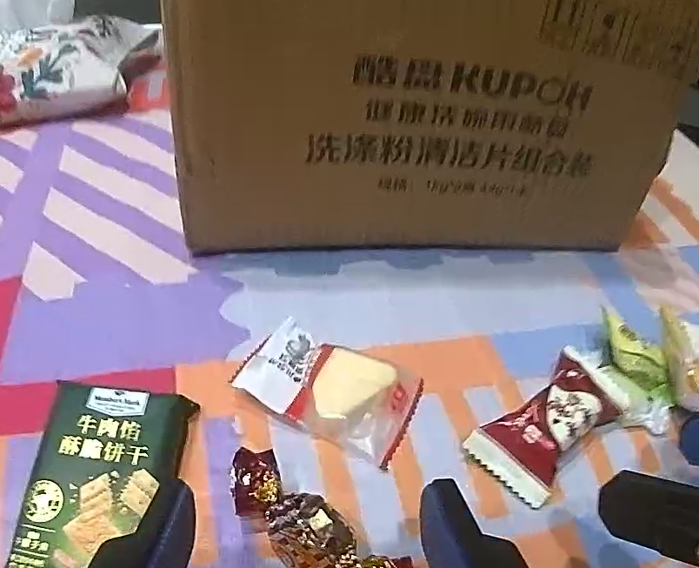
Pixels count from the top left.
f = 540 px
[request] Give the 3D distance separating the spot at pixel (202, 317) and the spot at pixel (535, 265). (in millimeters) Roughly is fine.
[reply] 163
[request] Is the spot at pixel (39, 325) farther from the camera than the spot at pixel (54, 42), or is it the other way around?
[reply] spot at pixel (54, 42)
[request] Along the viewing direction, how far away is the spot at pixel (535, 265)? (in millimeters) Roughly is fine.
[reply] 259
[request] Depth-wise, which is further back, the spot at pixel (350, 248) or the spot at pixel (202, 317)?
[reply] spot at pixel (350, 248)
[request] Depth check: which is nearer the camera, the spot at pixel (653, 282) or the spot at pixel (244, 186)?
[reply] spot at pixel (244, 186)
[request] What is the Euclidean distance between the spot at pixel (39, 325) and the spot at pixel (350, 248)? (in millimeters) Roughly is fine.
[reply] 145
